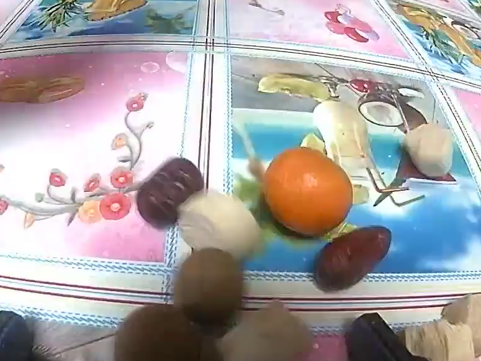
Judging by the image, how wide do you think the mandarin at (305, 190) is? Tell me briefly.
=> Something like 31 millimeters.
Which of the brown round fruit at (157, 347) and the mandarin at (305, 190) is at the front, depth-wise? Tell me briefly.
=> The brown round fruit is in front.
